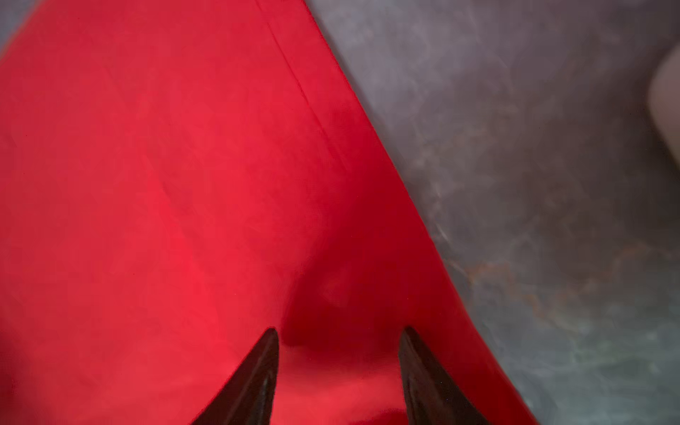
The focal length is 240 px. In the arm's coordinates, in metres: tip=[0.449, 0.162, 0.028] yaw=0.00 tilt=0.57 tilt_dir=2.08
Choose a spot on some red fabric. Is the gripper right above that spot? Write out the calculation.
Red fabric: at (183, 183)
Going straight down, the gripper lands at: (340, 332)
Gap right in the picture ≈ -0.070 m
Gap up in the picture ≈ 0.061 m
Picture right, in the arm's axes = (cos(yaw), sin(yaw)) = (cos(0.00), sin(0.00)) = (1.000, 0.000)
Picture up, in the arm's axes = (-sin(yaw), cos(yaw)) = (0.000, 1.000)
Move = gap right × picture right + gap up × picture up = -0.070 × (1.000, 0.000) + 0.061 × (0.000, 1.000) = (-0.070, 0.061) m
Target = tip + move = (0.449, 0.162) + (-0.070, 0.061) = (0.379, 0.223) m
Distance to move = √((-0.070)² + 0.061²) = 0.093 m
Lined up (within 0.02 m)? 0.093 ≥ 0.02, so no
